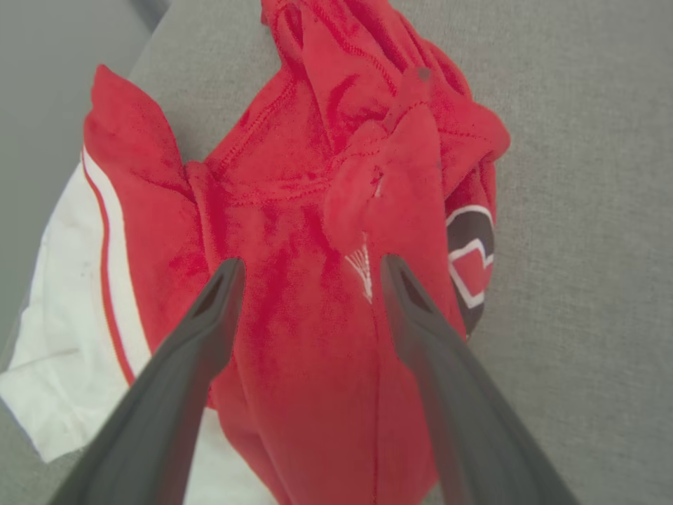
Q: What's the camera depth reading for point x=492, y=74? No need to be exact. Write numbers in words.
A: Nine inches.
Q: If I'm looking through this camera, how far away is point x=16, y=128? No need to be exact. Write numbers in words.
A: Fifteen inches.
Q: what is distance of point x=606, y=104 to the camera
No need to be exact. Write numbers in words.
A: Eight inches.
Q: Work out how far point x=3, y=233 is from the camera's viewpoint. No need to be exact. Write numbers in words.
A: Sixteen inches.
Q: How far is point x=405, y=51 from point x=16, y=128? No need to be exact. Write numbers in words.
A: Eighteen inches.
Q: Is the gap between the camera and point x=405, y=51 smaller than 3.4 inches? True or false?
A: False.
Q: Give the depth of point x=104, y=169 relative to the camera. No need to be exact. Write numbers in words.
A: Seven inches.
